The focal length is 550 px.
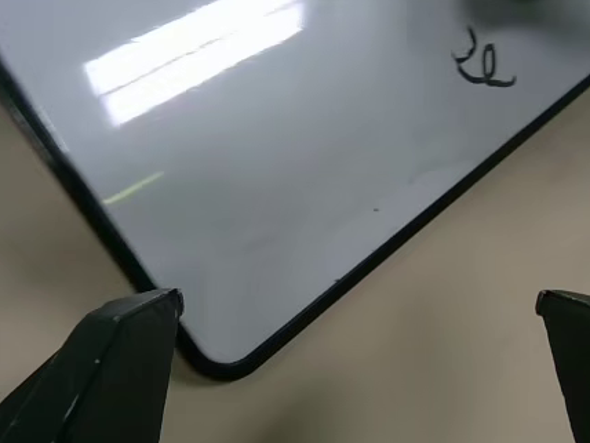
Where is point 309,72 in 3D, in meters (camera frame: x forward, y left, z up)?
(0.149, -0.004, 0.040)

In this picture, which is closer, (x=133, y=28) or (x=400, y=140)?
(x=133, y=28)

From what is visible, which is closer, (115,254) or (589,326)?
(589,326)

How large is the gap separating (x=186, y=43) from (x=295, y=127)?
3.4cm

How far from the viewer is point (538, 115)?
0.625 feet

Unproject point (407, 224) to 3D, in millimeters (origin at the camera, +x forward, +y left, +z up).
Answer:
(161, -33, -1)

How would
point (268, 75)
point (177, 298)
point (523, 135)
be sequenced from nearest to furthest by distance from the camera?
point (177, 298) → point (268, 75) → point (523, 135)

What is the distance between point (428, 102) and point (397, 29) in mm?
23

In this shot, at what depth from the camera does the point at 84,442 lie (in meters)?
0.062

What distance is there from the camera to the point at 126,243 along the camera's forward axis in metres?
0.125

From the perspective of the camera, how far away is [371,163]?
157 millimetres

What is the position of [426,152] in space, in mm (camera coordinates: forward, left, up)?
(167, -40, 21)

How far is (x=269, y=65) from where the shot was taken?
143 mm

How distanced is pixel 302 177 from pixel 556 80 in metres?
0.112

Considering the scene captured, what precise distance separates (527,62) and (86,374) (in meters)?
0.179

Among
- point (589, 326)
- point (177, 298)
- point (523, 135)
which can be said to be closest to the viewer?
point (589, 326)

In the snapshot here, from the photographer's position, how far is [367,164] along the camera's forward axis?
0.514 ft

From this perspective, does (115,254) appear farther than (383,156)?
No

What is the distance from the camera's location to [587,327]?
0.085 metres

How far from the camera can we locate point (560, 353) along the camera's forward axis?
95mm

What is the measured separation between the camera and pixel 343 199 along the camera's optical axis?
0.500ft

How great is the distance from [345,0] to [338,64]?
0.018 m

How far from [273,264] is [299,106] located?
42mm
